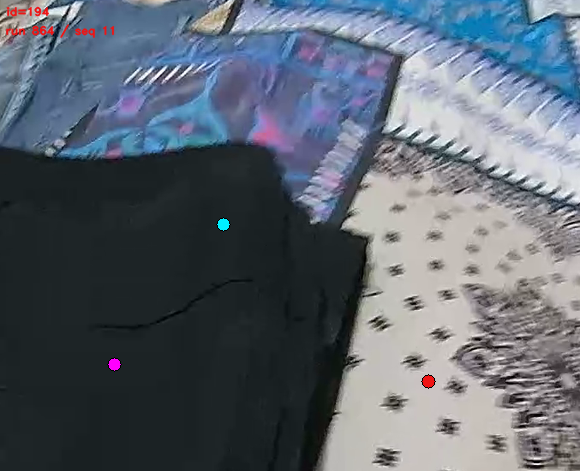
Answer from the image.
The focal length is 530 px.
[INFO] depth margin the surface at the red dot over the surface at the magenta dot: 0.029m
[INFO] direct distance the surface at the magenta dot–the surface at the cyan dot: 0.058m
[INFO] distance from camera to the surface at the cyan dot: 0.169m
